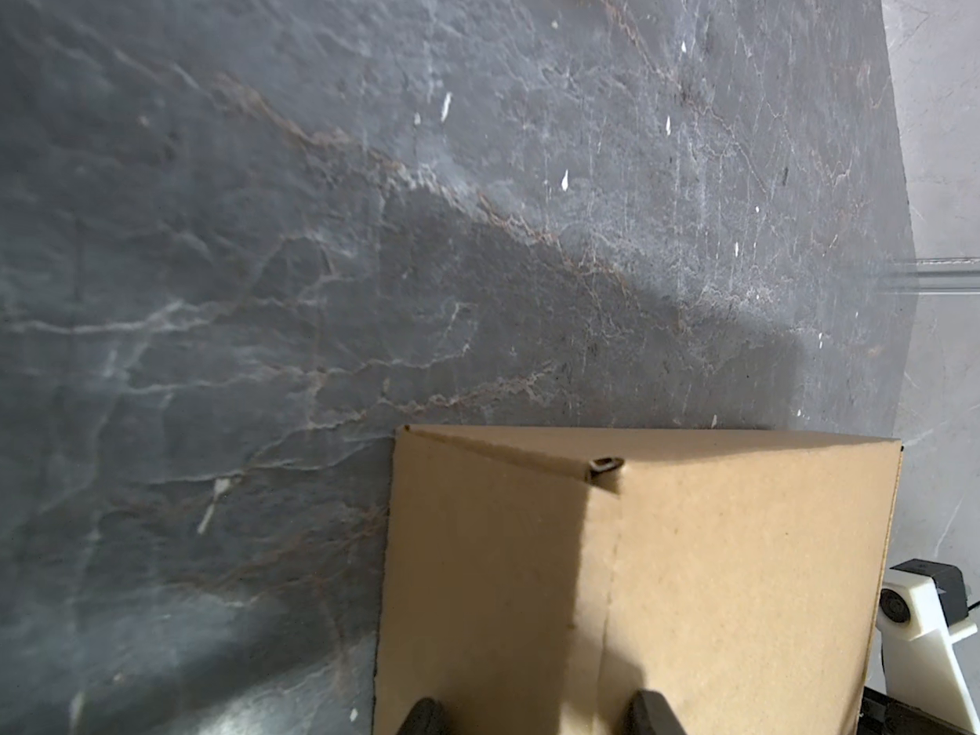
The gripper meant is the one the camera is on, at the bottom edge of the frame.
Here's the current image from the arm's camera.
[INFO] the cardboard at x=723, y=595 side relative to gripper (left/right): right
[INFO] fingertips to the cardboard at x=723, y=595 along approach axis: 2 centimeters
